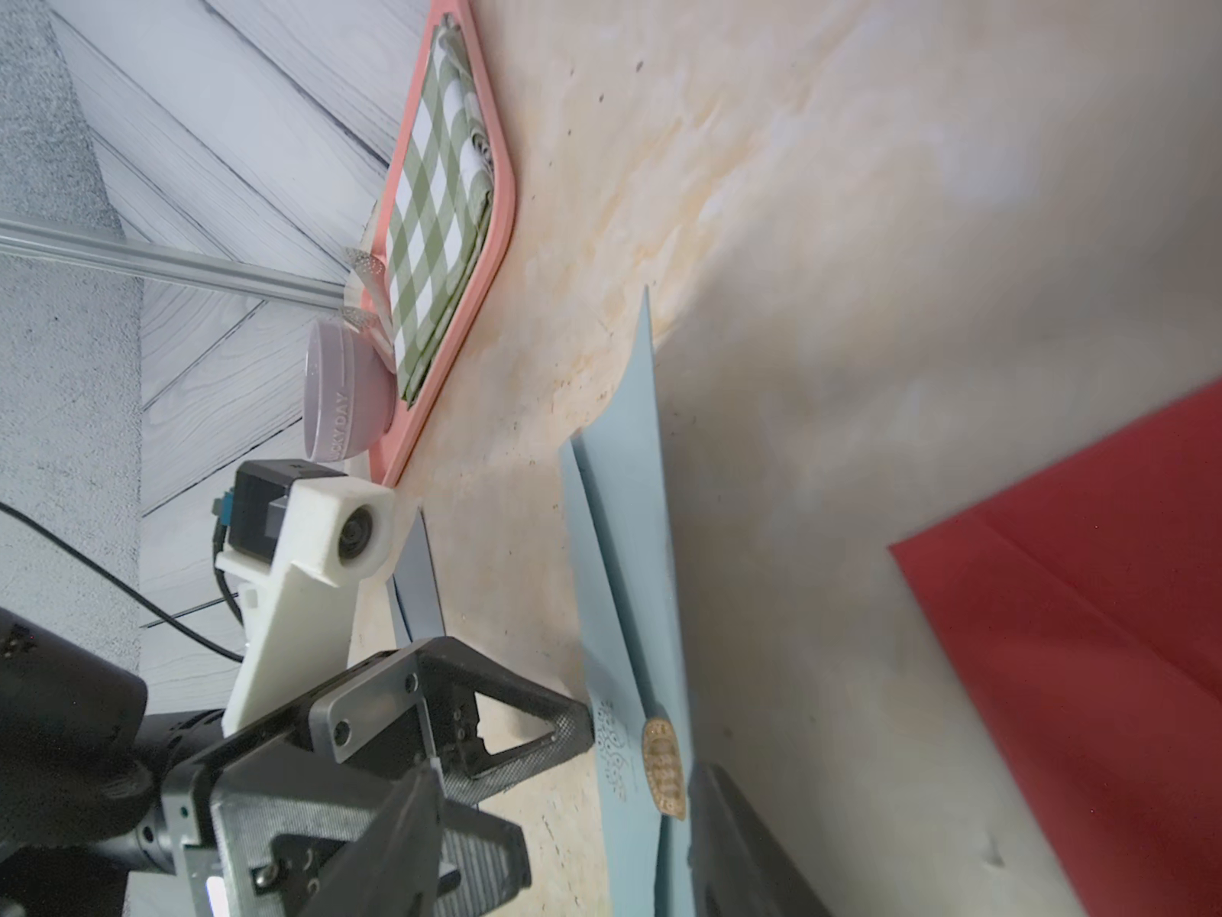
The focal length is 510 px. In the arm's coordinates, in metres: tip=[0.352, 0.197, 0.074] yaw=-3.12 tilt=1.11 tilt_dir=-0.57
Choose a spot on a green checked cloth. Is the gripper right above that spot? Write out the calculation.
Green checked cloth: at (447, 186)
Spot straight below the gripper: (784, 716)
Gap right in the picture ≈ -0.204 m
Gap up in the picture ≈ 0.226 m
Picture right, in the arm's axes = (cos(yaw), sin(yaw)) = (cos(-3.12), sin(-3.12)) = (-1.000, -0.022)
Picture up, in the arm's axes = (-sin(yaw), cos(yaw)) = (0.022, -1.000)
Move = gap right × picture right + gap up × picture up = -0.204 × (-1.000, -0.022) + 0.226 × (0.022, -1.000) = (0.209, -0.222) m
Goal = tip + move = (0.352, 0.197) + (0.209, -0.222) = (0.561, -0.025) m
Length of the move = √(0.209² + (-0.222)²) = 0.305 m
Lined up (within 0.02 m)? 0.305 ≥ 0.02, so no
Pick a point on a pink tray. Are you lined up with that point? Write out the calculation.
Pink tray: at (405, 437)
Spot straight below the gripper: (784, 716)
Gap right in the picture ≈ -0.294 m
Gap up in the picture ≈ 0.098 m
Picture right, in the arm's axes = (cos(yaw), sin(yaw)) = (cos(-3.12), sin(-3.12)) = (-1.000, -0.022)
Picture up, in the arm's axes = (-sin(yaw), cos(yaw)) = (0.022, -1.000)
Move = gap right × picture right + gap up × picture up = -0.294 × (-1.000, -0.022) + 0.098 × (0.022, -1.000) = (0.296, -0.092) m
Goal = tip + move = (0.352, 0.197) + (0.296, -0.092) = (0.648, 0.105) m
Length of the move = √(0.296² + (-0.092)²) = 0.310 m
Lined up (within 0.02 m)? 0.310 ≥ 0.02, so no
